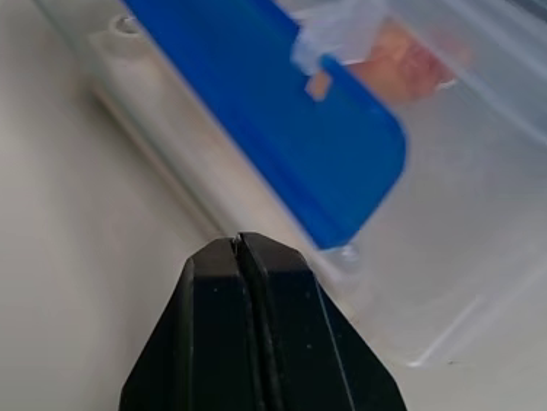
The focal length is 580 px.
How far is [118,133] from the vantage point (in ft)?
0.61

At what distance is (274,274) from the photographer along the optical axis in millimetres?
74

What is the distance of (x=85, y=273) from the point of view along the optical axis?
5.89 inches

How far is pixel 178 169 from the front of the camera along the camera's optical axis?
16.8 cm

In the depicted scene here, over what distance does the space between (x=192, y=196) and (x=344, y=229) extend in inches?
2.77

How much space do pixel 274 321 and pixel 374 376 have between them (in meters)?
0.01

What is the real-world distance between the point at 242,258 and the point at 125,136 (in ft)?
0.37

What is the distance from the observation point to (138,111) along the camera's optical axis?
17.4 centimetres

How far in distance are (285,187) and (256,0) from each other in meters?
0.04

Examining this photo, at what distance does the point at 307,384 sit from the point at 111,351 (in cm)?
8.8

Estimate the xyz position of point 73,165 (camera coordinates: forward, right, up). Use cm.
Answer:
(17.4, -6.2, 1.3)

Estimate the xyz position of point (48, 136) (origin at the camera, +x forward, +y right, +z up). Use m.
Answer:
(0.180, -0.072, 0.022)

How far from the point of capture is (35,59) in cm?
20.2

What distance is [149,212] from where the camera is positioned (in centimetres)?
16.7

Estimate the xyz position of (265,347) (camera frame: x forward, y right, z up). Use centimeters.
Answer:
(6.5, -0.1, -1.6)

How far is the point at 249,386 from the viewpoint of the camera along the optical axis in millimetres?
61

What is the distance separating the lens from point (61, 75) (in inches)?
7.84

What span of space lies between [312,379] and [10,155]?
0.14m
